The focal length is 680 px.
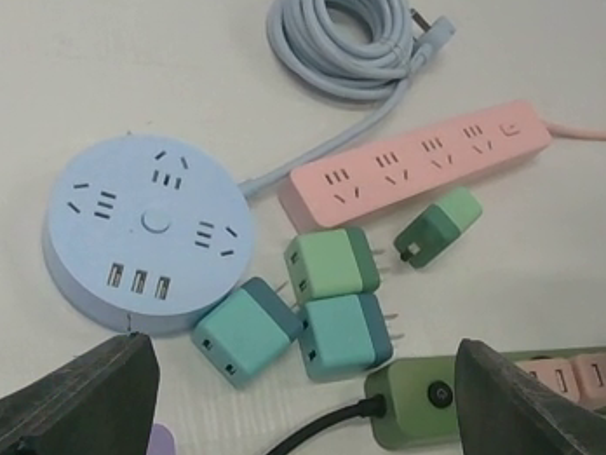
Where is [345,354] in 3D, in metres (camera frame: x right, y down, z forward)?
(0.023, 0.070, 0.370)

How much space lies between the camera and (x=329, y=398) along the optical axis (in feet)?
1.252

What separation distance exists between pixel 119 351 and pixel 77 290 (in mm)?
225

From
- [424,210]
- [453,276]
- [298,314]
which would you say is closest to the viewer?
[298,314]

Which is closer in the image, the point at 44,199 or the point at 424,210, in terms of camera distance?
the point at 44,199

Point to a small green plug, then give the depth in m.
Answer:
(437, 230), 0.418 m

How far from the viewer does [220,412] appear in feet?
1.164

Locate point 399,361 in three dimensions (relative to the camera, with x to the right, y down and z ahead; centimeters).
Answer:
(5.4, 7.5, 37.7)

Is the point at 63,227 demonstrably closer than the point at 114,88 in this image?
Yes

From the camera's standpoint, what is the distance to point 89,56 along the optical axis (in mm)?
432

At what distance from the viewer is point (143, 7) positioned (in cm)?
46.7

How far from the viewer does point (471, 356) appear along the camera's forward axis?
128mm

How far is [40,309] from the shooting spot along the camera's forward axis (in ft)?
1.140

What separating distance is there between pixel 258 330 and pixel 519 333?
0.197m

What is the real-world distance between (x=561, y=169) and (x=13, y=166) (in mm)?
406

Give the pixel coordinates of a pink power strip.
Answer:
[420,168]

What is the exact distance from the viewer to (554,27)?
0.643 m

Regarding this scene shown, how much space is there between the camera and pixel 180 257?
0.358 meters

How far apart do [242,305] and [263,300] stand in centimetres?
1.2

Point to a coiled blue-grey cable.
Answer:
(343, 23)

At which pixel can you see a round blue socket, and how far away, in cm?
(147, 230), 35.8 cm
